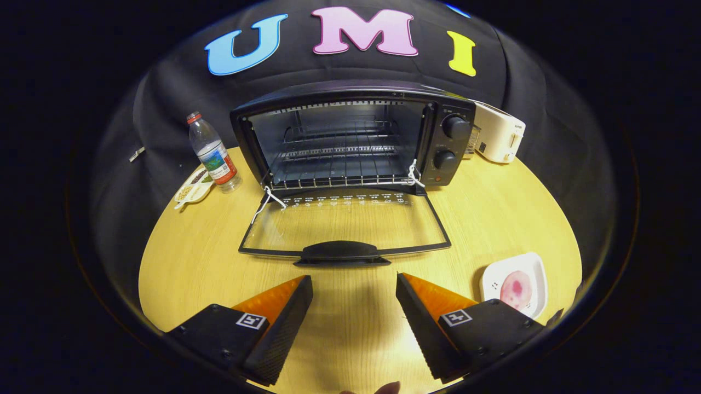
the dark handle overall length:
0.094 metres
depth at the dark handle:
0.197 metres
the table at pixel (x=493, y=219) ↔ the dark handle at pixel (x=340, y=253) distance:
0.282 metres
